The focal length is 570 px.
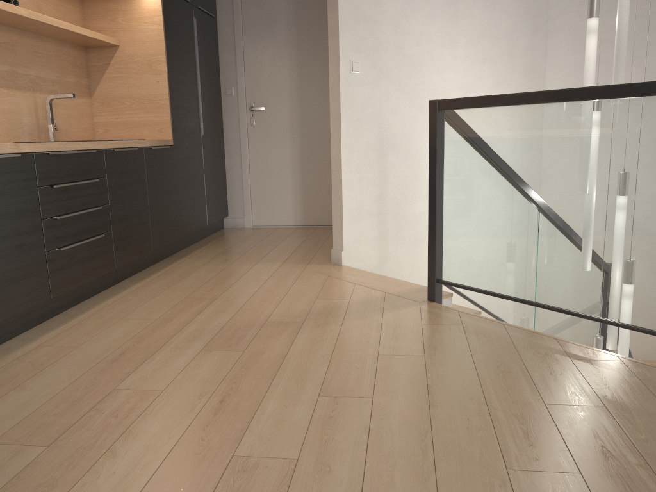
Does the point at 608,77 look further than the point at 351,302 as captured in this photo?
Yes

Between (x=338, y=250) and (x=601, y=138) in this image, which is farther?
(x=338, y=250)

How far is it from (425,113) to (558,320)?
167 centimetres

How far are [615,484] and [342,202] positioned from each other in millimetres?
2538

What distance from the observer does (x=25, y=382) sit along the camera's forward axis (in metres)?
2.05

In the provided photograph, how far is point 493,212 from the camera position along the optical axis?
2.56 metres

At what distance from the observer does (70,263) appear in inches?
113

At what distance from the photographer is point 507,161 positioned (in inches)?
96.9

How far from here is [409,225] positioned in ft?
13.4

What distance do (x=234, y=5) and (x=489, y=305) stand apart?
356 cm

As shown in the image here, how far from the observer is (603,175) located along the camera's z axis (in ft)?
7.02

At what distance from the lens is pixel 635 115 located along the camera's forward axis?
2.02 m

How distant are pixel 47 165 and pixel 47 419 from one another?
1.37m

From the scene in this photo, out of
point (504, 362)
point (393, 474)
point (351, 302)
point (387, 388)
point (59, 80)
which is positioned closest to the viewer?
point (393, 474)

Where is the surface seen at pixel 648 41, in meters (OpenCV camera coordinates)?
(2.65, -1.69, 4.70)

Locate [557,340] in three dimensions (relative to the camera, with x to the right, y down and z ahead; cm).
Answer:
(94, 39, 232)

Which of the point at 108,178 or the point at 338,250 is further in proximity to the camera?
the point at 338,250

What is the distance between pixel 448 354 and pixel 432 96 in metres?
2.39

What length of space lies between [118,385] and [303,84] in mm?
3725

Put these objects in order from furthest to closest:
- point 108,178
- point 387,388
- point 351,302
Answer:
point 108,178 → point 351,302 → point 387,388

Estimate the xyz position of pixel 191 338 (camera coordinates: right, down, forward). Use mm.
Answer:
(-589, 400, 2458)

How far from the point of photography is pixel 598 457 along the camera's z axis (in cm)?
149

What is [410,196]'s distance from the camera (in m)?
4.06
